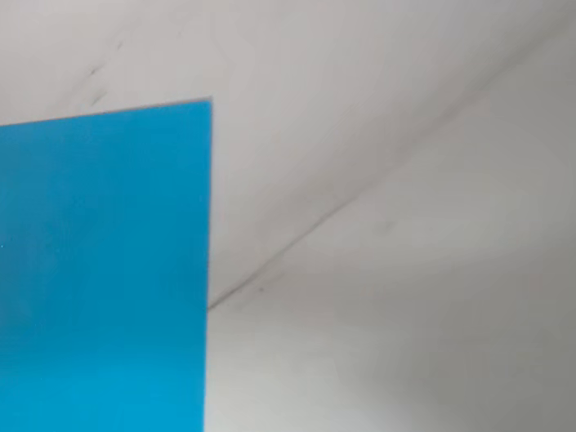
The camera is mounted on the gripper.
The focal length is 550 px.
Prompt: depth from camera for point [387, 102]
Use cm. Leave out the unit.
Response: 12.5

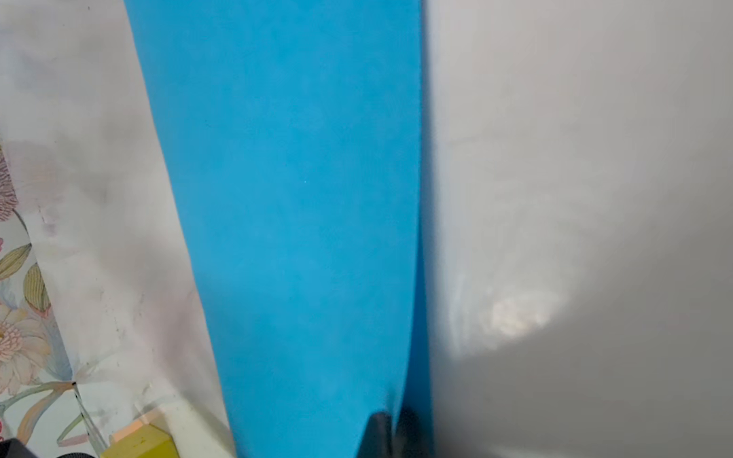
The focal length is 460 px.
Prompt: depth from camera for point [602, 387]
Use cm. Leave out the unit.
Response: 6.3

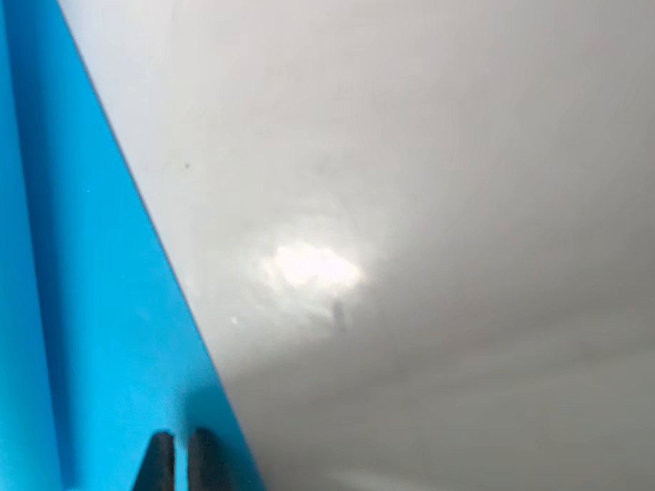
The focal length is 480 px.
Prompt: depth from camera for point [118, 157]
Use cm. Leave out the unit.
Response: 7.1

